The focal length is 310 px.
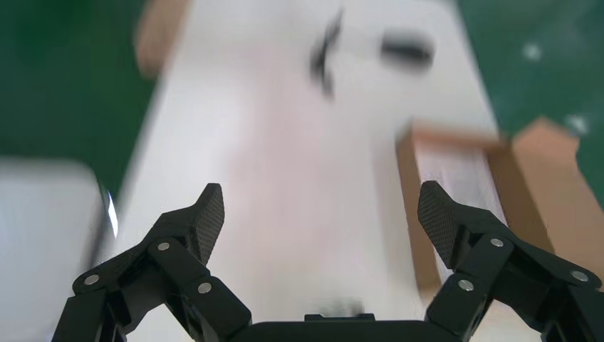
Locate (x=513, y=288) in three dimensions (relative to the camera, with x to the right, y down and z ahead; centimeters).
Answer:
(6.6, 3.6, 9.7)

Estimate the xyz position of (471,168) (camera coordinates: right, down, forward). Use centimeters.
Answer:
(26.3, -0.9, 48.4)

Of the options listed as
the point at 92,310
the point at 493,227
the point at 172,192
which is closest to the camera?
the point at 92,310

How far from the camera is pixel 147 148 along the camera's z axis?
352 mm

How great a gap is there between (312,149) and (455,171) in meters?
0.227

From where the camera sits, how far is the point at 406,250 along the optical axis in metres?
0.394

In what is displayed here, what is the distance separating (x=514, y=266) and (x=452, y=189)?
387 mm

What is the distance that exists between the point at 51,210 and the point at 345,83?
404 mm

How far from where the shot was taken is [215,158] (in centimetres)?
37.2

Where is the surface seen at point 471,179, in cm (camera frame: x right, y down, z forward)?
(25.6, 0.8, 47.3)

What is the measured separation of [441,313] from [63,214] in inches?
13.85

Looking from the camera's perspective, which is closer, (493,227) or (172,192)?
(493,227)

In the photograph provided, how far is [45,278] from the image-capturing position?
10.87 inches

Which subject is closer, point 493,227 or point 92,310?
point 92,310

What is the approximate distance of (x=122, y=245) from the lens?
0.304m

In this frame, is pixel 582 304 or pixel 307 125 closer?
pixel 582 304

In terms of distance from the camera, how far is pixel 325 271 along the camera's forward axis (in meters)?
0.354

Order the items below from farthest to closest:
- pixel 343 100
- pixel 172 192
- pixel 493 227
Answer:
pixel 343 100 → pixel 172 192 → pixel 493 227

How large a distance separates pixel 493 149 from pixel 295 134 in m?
0.328

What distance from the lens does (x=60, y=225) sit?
0.296 meters

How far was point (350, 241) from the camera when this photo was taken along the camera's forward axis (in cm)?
37.8

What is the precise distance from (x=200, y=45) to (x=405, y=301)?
16.88 inches

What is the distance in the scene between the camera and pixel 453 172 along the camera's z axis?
0.469m
